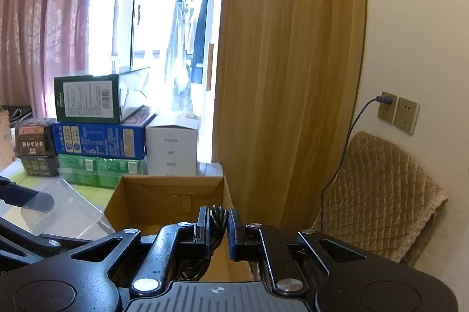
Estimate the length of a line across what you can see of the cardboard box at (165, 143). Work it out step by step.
Actual size ≈ 12.9 cm
Edges: (146, 143), (197, 144)
Apparent size = √((197 - 146)² + (144 - 143)²) = 51 px
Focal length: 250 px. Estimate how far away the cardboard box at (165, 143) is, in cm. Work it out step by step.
Depth = focal length × actual size / apparent size = 250 × 12.9 / 51 = 63.2 cm
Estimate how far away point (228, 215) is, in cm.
12.4
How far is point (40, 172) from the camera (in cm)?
62.8
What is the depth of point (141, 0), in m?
1.571
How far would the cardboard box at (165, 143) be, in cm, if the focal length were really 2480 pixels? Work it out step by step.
Depth = focal length × actual size / apparent size = 2480 × 12.9 / 51 = 627.3 cm
